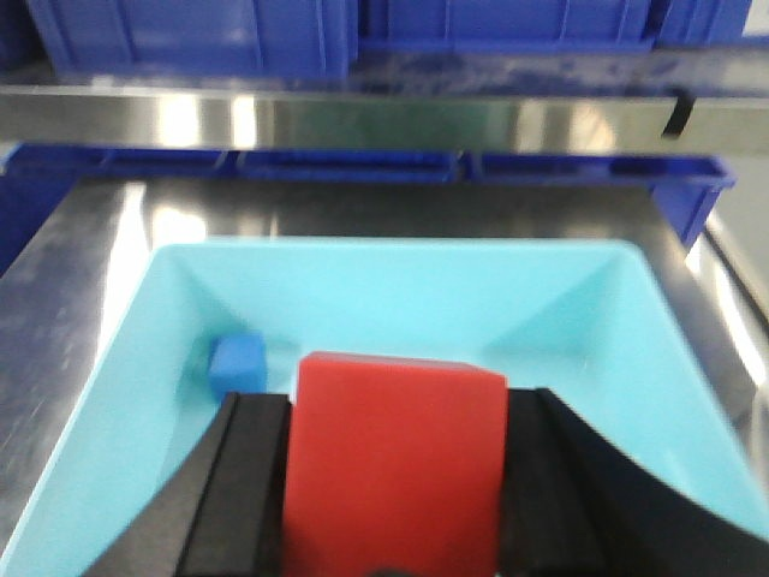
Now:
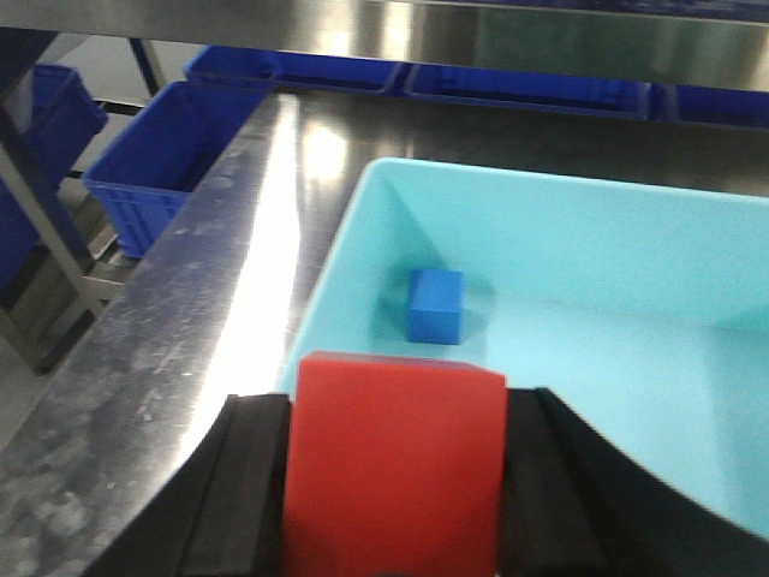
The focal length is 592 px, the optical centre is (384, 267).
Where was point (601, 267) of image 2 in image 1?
[383, 315]
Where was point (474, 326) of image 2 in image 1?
[279, 384]
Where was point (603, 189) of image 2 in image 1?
[367, 248]
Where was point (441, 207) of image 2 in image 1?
[233, 277]
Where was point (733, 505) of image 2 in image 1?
hidden
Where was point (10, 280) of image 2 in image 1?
out of view
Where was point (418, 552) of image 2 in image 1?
moved
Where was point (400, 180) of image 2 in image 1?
[190, 257]
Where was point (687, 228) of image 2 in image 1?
[441, 274]
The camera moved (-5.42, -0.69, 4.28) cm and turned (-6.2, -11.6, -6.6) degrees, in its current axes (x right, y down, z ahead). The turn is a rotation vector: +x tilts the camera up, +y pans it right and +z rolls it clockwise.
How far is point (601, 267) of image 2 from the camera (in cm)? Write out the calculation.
In image 1: (383, 315)
Lens distortion: small
With the camera's turn undone = (383, 315) rotated by (6.2, 11.6, 6.6) degrees = (502, 258)
Disparity in x = 502 - 601 = -99 px
Pixels from centre = 502 - 384 = 118 px
Depth = (focal length · move right - pixels from centre · move ahead) / disparity = (592 · (-5.42) - 118 · 4.28) / (-99) = (-3208.64 - 505.04) / (-99) = -3713.68 / (-99) = 37.5 cm
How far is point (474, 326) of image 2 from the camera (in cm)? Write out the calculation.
In image 1: (279, 384)
Lens distortion: small
With the camera's turn undone = (279, 384) rotated by (6.2, 11.6, 6.6) degrees = (392, 312)
Disparity in x = 392 - 474 = -82 px
Pixels from centre = 392 - 384 = 8 px
Depth = (focal length · move right - pixels from centre · move ahead) / disparity = (592 · (-5.42) - 8 · 4.28) / (-82) = (-3208.64 - 34.24) / (-82) = -3242.88 / (-82) = 39.5 cm
